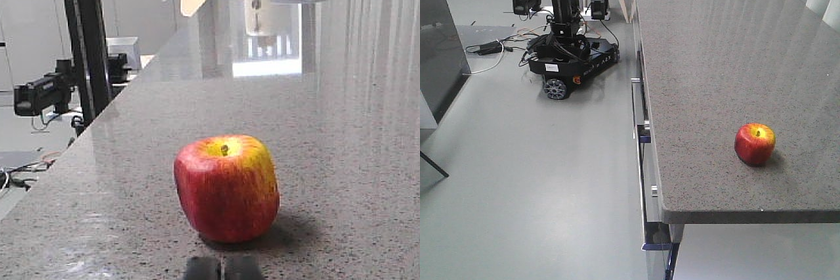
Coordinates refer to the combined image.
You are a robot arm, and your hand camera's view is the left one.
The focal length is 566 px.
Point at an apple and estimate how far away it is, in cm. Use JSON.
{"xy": [227, 189], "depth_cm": 35.7}
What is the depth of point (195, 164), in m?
0.36
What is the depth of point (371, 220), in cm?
40.6
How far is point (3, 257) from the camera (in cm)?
39.1
